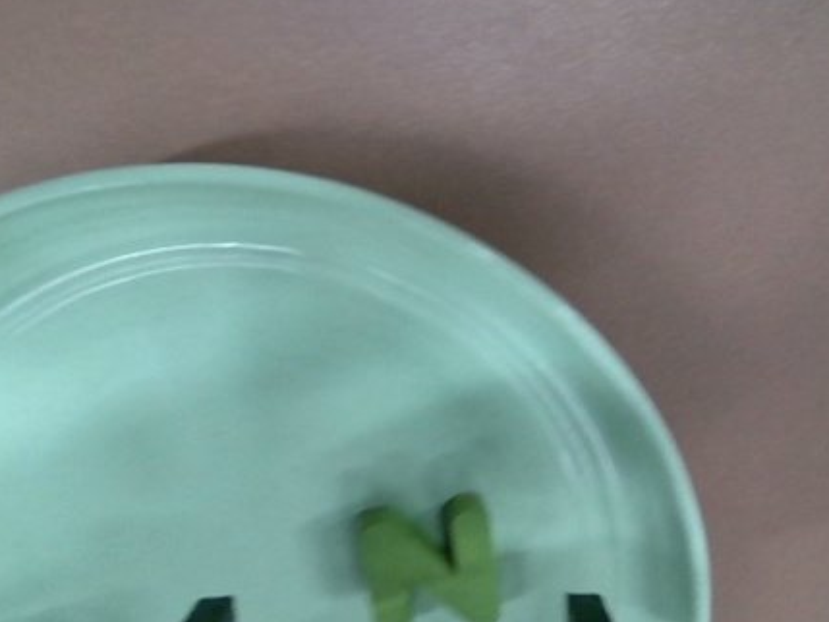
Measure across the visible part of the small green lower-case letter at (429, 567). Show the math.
Physical size ~ 3.0 cm
Edge pixels: (365, 577), (495, 557)
Size in pixels = sqrt((495 - 365)**2 + (577 - 557)**2) = 132 px
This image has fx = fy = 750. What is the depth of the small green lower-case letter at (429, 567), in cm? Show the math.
Distance from the camera = focal length * physical size / size in pixels = 750 * 3.0 / 132 = 17.0 cm
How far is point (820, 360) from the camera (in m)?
0.166
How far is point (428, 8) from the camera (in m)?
0.143
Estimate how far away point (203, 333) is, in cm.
15.6
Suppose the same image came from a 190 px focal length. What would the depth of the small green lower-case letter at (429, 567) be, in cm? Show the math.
Distance from the camera = focal length * physical size / size in pixels = 190 * 3.0 / 132 = 4.3 cm
